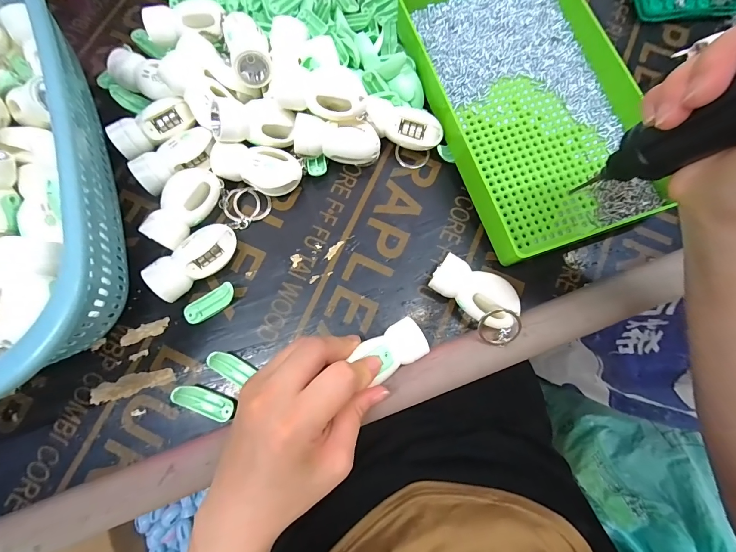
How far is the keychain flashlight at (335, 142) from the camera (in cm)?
27.4
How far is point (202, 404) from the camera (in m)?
0.24
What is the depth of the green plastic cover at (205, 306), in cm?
25.9
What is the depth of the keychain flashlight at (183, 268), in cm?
25.6
